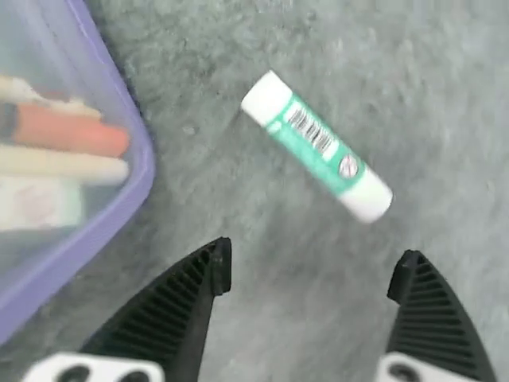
**Question:** is the green-and-white glue stick over 40 mm wide
**Answer:** no

**Question:** Where along the depth axis is the green-and-white glue stick, counting from the camera? Reply in plain English.
**Answer:** The estimated depth of the green-and-white glue stick from the camera is 157 mm.

**Question:** The length of the green-and-white glue stick is what? Reply in plain English.
**Answer:** In real life, the green-and-white glue stick is about 84 mm long.

